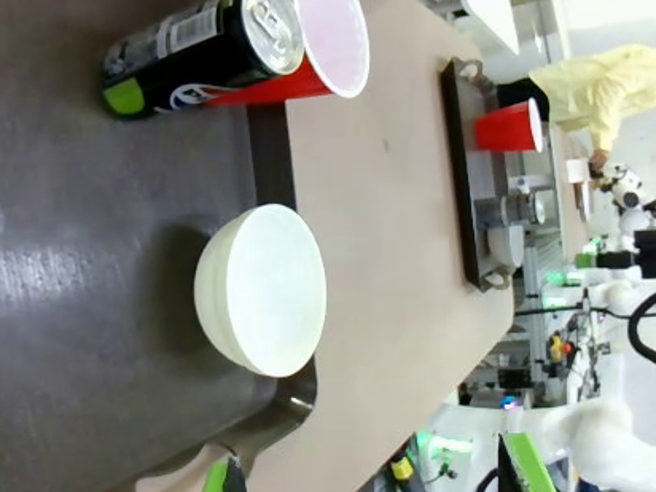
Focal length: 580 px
For the point at (288, 18) and the point at (583, 21), which is farther from the camera? the point at (583, 21)
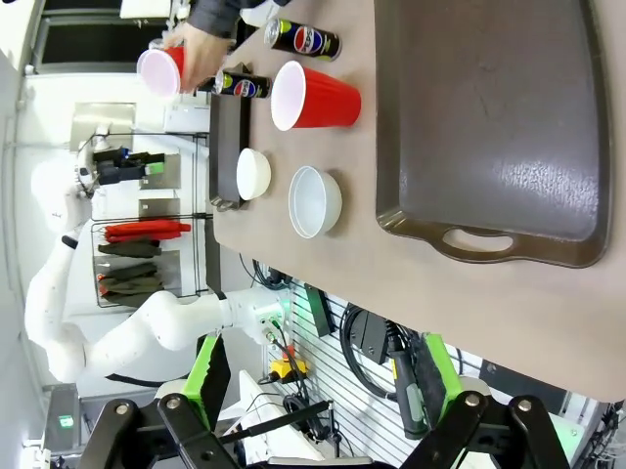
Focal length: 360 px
For the point at (585, 46) and the point at (93, 188), which is farther from the camera? the point at (93, 188)
